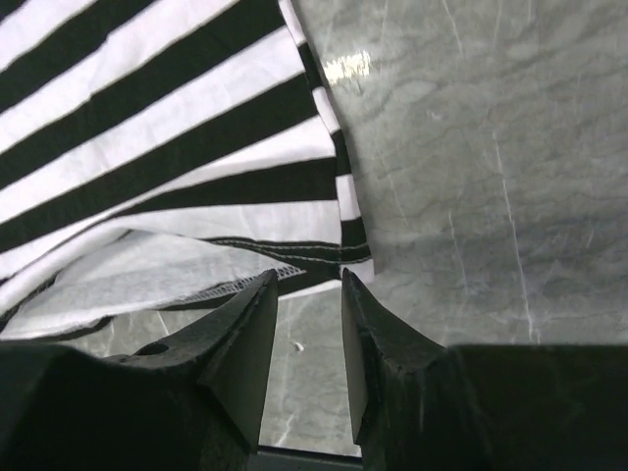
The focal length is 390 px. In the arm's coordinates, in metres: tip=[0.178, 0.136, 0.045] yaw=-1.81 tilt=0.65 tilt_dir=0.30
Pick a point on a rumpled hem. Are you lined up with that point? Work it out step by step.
Rumpled hem: pixel (295, 257)
Where the gripper would land if lowered straight down: (335, 253)
Error right in the picture ≈ -0.022 m
Error up in the picture ≈ -0.005 m
Picture right, in the arm's axes = (cos(yaw), sin(yaw)) = (cos(-1.81), sin(-1.81)) = (-0.237, -0.972)
Picture up, in the arm's axes = (-sin(yaw), cos(yaw)) = (0.972, -0.237)
Move = error right × picture right + error up × picture up = -0.022 × (-0.237, -0.972) + (-0.005) × (0.972, -0.237) = (0.000, 0.023) m
Goal = tip + move = (0.178, 0.136) + (0.000, 0.023) = (0.178, 0.159) m
Distance to move = √(0.000² + 0.023²) = 0.023 m
Lined up (within 0.02 m)? 0.023 ≥ 0.02, so no
